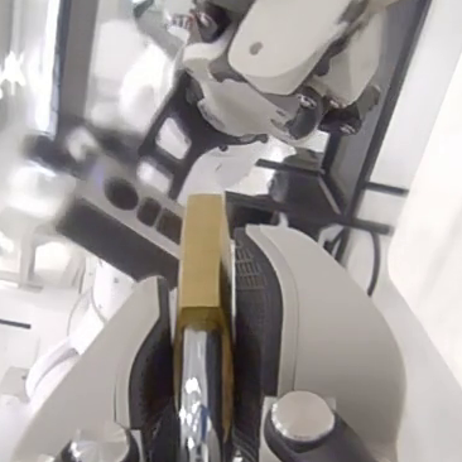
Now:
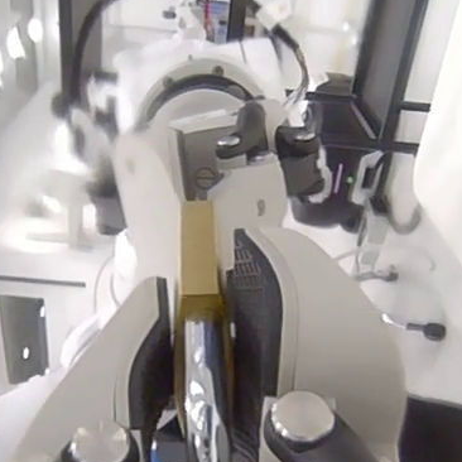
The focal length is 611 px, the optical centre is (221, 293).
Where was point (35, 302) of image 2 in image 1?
out of view
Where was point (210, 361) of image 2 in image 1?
moved
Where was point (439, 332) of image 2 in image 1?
hidden
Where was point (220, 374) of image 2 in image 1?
moved
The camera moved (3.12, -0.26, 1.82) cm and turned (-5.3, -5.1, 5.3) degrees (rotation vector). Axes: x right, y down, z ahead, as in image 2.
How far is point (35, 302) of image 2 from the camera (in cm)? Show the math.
Match in image 1: out of view, so can't triangulate
Estimated depth ≈ 476.3 cm
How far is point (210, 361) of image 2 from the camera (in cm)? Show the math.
Match in image 1: it moved, so can't triangulate
Estimated depth ≈ 12.0 cm
